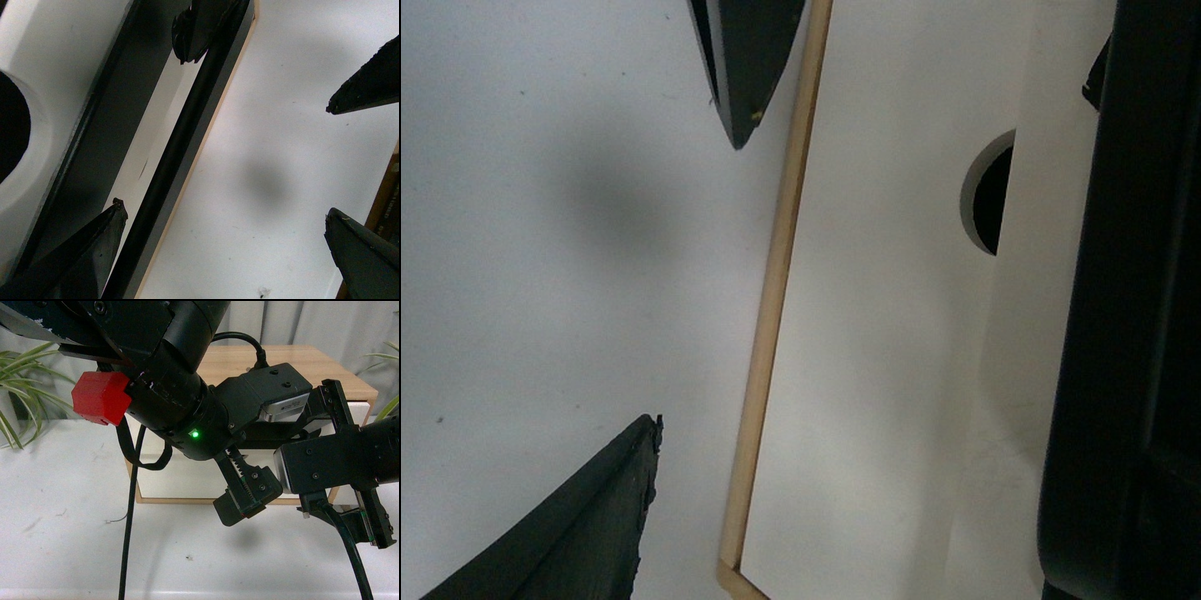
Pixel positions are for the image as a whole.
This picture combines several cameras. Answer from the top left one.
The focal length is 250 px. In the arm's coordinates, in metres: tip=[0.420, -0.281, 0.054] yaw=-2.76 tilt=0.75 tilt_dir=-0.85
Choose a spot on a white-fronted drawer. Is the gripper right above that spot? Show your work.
White-fronted drawer: at (56, 62)
Spot straight below the gripper: (249, 200)
Error right in the picture ≈ -0.039 m
Error up in the picture ≈ 0.042 m
Picture right, in the arm's axes = (cos(yaw), sin(yaw)) = (cos(-2.76), sin(-2.76)) = (-0.928, -0.372)
Picture up, in the arm's axes = (-sin(yaw), cos(yaw)) = (0.372, -0.928)
Move = error right × picture right + error up × picture up = -0.039 × (-0.928, -0.372) + 0.042 × (0.372, -0.928) = (0.052, -0.024) m
New position = tip + move = (0.420, -0.281) + (0.052, -0.024) = (0.472, -0.305) m
Distance to move = √(0.052² + (-0.024)²) = 0.057 m
Lined up (within 0.02 m)? 0.057 ≥ 0.02, so no
